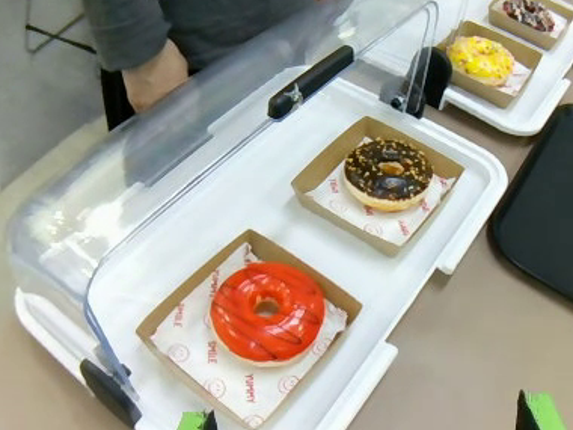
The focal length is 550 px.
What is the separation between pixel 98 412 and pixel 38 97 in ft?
6.460

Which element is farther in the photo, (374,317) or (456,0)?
(456,0)

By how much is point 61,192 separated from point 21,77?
2167 millimetres

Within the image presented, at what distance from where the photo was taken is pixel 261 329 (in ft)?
1.391

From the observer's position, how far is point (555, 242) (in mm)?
547

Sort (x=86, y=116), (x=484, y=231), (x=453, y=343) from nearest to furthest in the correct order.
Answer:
1. (x=453, y=343)
2. (x=484, y=231)
3. (x=86, y=116)

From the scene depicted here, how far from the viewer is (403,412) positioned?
0.423m

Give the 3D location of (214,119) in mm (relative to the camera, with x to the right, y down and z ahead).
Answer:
(-47, -62, 354)

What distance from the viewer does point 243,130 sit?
1.126 ft

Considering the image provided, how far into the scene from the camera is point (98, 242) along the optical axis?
0.293 metres

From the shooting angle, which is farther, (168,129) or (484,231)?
(484,231)

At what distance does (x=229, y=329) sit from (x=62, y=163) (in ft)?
5.281

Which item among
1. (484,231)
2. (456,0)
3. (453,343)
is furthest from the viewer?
(456,0)

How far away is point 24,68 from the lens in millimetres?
2194

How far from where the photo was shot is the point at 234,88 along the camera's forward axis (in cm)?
38.3

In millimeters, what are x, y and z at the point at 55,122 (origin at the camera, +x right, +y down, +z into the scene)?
(-895, -361, 1969)

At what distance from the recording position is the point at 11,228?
0.329 metres

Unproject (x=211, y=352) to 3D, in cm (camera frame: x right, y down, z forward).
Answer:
(-6.4, 11.4, 44.6)

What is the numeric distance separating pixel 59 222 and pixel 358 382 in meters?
0.252

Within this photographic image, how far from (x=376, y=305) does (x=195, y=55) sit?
464 millimetres

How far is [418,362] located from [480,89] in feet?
1.303

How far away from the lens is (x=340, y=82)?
665 millimetres
